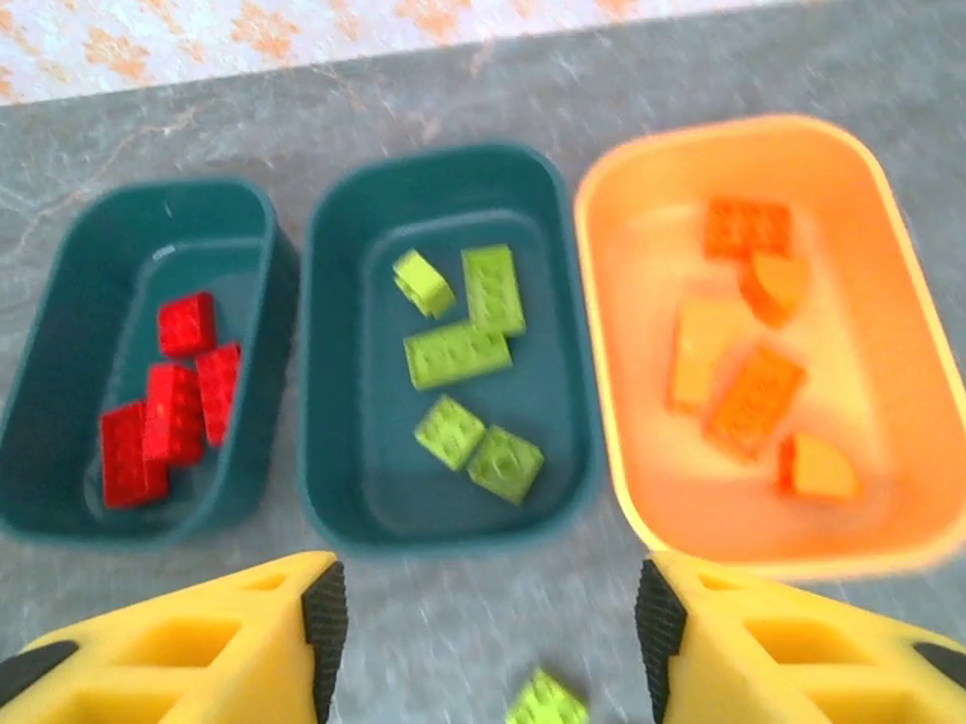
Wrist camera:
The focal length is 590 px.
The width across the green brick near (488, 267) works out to 0.034 m.
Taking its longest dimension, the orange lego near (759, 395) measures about 0.063 m.
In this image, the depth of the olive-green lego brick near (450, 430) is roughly 0.356 m.
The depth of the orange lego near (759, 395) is 0.331 m.
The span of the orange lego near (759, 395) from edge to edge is 0.031 m.
